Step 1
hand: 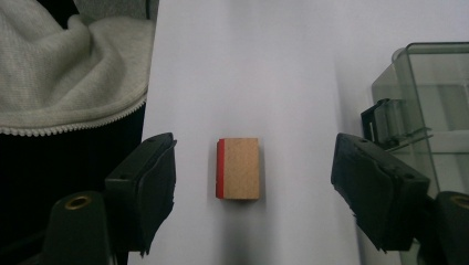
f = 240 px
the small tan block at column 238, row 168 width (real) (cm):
2.4
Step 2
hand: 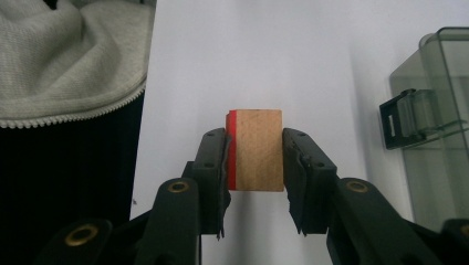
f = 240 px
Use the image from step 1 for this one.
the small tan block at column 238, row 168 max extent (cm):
3.5
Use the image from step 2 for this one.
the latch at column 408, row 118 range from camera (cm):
11.9
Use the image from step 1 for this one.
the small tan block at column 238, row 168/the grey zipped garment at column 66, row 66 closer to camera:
small tan block
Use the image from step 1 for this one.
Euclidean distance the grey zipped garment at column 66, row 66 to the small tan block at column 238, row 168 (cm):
16.5
